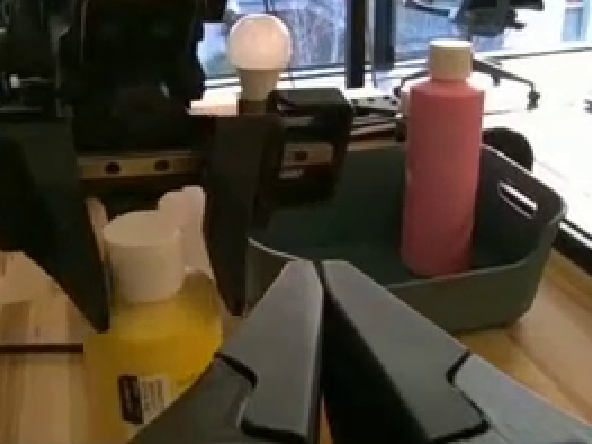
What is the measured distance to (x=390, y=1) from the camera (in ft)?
11.265

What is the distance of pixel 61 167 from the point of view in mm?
253

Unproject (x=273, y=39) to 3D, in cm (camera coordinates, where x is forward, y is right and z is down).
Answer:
(64.6, -2.1, -16.5)

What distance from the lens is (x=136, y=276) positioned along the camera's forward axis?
0.794ft

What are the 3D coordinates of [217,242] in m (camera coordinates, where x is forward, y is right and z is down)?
(0.265, -0.029, 0.007)

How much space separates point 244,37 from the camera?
646mm

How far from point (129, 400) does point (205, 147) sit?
0.106 m

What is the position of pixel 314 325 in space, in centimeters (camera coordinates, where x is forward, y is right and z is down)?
(8.3, 0.2, 1.1)

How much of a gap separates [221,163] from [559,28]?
397.2 centimetres

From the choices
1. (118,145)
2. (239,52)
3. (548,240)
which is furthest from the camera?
(239,52)

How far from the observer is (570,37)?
12.736 ft

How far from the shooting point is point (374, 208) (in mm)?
553

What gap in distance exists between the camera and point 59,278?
25.3 cm

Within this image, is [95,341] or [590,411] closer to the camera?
[95,341]

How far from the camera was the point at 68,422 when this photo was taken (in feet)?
1.310

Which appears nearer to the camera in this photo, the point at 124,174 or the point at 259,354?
the point at 259,354

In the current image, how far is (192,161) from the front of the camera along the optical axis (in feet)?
0.979

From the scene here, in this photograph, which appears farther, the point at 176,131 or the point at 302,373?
the point at 176,131

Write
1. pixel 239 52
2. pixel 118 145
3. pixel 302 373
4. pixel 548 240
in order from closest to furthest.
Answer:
pixel 302 373 < pixel 118 145 < pixel 548 240 < pixel 239 52

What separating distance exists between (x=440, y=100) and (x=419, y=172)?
0.054 meters

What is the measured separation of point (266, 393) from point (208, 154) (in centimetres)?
22.3
